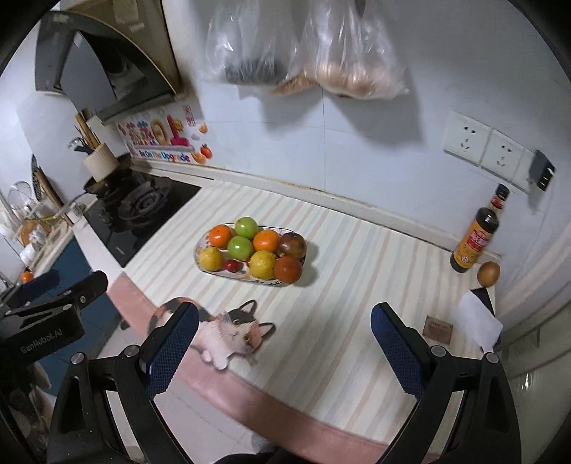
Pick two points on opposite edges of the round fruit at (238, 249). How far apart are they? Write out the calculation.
Physical span ≈ 5.5 cm
Edge pixels: (231, 257), (248, 239)
Span in pixels = √((248 − 231)² + (257 − 239)²) = 25 px
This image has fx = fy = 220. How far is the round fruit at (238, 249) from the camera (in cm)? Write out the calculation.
Distance from the camera = focal length × physical span ÷ span in pixels = 220 × 5.5 ÷ 25 = 48.4 cm
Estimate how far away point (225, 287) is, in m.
0.48
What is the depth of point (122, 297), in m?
0.48
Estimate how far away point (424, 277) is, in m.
0.43
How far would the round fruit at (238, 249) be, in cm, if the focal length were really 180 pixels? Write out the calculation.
Distance from the camera = focal length × physical span ÷ span in pixels = 180 × 5.5 ÷ 25 = 39.6 cm
